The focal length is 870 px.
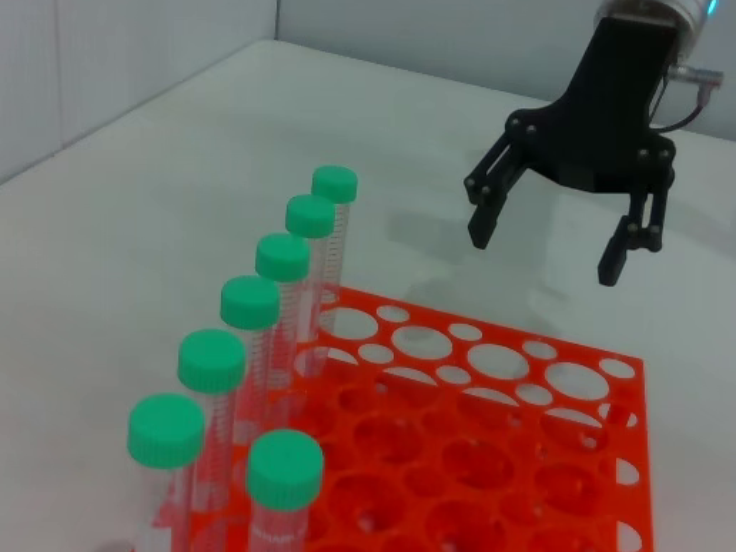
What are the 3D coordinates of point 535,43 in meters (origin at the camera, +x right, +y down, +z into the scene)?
(0.167, -0.233, 0.880)

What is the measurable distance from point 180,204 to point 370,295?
21.8 centimetres

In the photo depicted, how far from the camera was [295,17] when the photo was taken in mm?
938

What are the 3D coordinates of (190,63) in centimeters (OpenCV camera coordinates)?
(-16.1, -19.3, 79.4)

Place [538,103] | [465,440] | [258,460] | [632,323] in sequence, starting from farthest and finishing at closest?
[538,103] → [632,323] → [465,440] → [258,460]

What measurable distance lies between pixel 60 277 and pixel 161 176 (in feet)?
0.492

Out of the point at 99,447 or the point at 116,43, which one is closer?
the point at 99,447

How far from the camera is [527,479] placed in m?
0.338

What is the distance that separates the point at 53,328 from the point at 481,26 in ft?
1.906

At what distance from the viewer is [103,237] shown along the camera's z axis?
0.548 m

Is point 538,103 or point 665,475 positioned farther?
point 538,103

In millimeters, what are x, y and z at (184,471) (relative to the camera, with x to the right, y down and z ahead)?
(-52, 56, 247)

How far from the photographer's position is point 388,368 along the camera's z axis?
38.9 centimetres

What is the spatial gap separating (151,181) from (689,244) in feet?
1.311

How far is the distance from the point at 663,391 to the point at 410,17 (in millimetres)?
540

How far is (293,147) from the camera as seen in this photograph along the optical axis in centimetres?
70.9

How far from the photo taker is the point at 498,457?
35.1 cm

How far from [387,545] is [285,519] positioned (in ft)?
0.241

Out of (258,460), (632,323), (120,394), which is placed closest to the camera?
(258,460)

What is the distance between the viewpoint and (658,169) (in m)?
0.453

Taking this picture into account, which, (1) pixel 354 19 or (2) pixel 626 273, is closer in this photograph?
(2) pixel 626 273

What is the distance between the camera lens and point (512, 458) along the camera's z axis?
0.348 metres

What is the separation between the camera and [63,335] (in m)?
0.458
